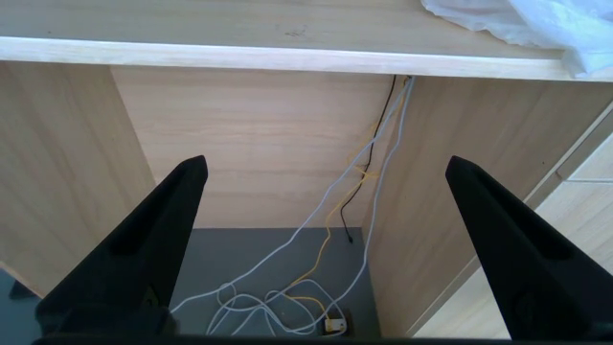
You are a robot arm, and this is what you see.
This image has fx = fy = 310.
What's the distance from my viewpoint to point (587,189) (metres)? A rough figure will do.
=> Close to 0.42 metres.
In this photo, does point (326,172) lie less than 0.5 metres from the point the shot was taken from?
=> No.
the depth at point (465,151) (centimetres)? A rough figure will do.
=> Approximately 58 centimetres.
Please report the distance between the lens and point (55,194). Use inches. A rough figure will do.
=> About 22 inches from the camera.
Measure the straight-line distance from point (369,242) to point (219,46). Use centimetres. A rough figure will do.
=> Around 100 centimetres.
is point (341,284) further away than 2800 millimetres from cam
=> No.
